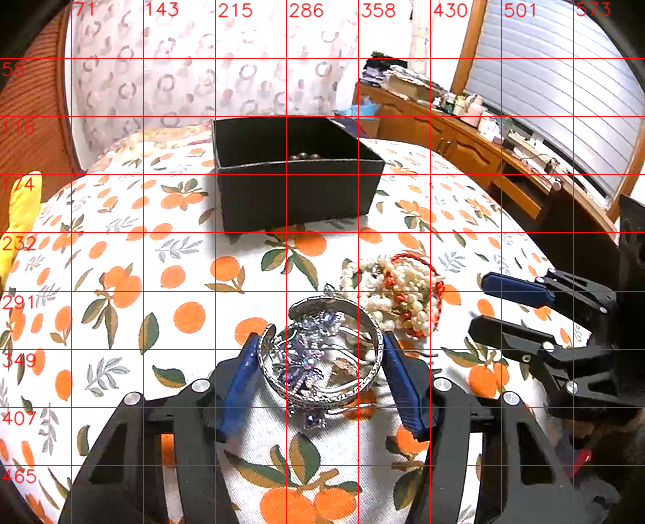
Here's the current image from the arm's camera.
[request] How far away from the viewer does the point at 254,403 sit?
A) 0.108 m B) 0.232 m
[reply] A
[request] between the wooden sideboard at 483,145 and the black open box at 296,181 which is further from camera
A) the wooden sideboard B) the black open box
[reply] A
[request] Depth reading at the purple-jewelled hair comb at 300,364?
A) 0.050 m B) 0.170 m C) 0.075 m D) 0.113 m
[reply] D
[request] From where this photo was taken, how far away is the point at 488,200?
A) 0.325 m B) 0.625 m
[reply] A
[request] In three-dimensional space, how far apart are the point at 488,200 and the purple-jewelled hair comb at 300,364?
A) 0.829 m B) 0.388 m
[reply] B
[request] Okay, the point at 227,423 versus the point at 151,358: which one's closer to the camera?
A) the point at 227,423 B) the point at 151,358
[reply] A
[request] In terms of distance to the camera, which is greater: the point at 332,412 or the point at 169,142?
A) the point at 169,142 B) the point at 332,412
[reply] A
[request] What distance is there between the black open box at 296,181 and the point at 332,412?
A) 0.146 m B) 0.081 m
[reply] A
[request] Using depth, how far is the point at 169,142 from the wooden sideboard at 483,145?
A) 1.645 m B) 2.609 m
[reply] A
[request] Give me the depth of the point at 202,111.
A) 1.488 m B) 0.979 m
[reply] A
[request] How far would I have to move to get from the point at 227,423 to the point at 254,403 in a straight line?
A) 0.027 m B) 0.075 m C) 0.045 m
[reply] C
